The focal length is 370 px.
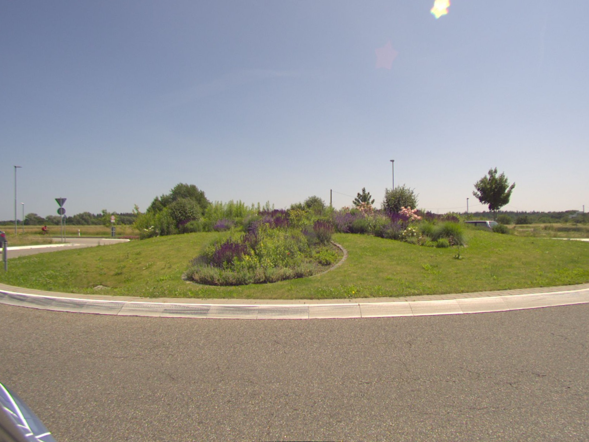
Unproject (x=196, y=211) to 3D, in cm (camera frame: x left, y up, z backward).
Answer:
(495, 48, -1879)

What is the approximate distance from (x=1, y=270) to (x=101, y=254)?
2.77 m

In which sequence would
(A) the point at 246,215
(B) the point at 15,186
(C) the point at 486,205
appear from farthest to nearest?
(B) the point at 15,186 > (C) the point at 486,205 > (A) the point at 246,215

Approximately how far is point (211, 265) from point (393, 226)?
6714mm

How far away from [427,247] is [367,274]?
3956mm

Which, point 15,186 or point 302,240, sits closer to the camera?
point 302,240

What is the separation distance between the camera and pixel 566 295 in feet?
19.3

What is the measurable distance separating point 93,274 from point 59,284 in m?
1.04

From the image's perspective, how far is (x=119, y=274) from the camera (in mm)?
9953

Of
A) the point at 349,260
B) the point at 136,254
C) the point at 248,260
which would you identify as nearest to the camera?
the point at 248,260

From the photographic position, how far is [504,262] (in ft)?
28.8

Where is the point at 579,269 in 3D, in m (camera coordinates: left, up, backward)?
(-6.22, -1.02, -7.84)

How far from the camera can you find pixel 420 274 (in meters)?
7.68

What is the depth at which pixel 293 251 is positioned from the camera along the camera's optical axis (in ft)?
29.7

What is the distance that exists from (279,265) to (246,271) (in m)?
1.18

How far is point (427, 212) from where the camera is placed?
17.7 metres

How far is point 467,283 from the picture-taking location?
6712mm

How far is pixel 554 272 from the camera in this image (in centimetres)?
759

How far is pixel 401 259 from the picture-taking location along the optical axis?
9138 mm

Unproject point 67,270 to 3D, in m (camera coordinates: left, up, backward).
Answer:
(6.26, -1.32, -10.34)

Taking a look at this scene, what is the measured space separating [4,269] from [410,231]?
12.2m

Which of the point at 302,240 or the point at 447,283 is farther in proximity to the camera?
the point at 302,240

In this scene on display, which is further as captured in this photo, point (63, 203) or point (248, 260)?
point (63, 203)
